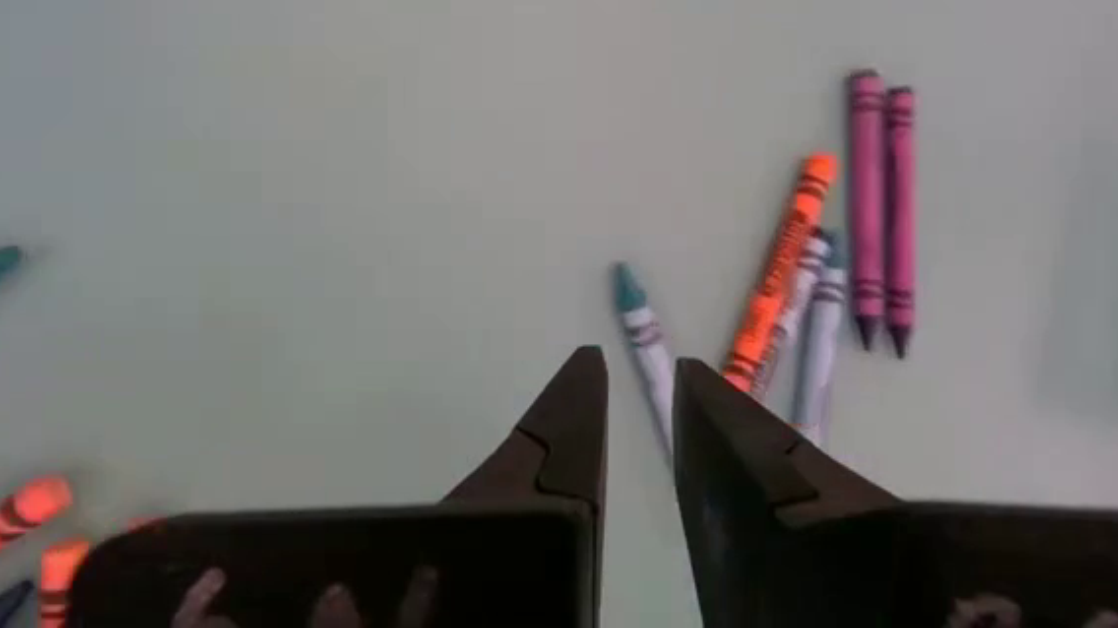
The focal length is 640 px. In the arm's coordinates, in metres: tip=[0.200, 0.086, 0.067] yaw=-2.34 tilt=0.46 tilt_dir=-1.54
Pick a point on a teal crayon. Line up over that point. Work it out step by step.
Teal crayon: pixel (640, 345)
Where the gripper would land: (550, 343)
Gap right in the image ≈ 0.023 m
Gap up in the image ≈ -0.001 m
Image right, in the arm's axes = (cos(yaw), sin(yaw)) = (cos(-2.34), sin(-2.34)) = (-0.696, -0.718)
Image up, in the arm's axes = (-sin(yaw), cos(yaw)) = (0.718, -0.696)
Move = gap right × image right + gap up × image up = 0.023 × (-0.696, -0.718) + (-0.001) × (0.718, -0.696) = (-0.017, -0.016) m
Goal = tip + move = (0.200, 0.086) + (-0.017, -0.016) = (0.183, 0.070) m
Distance to move = √((-0.017)² + (-0.016)²) = 0.023 m
Lined up to begin with (within 0.02 m)? 0.023 ≥ 0.02, so no
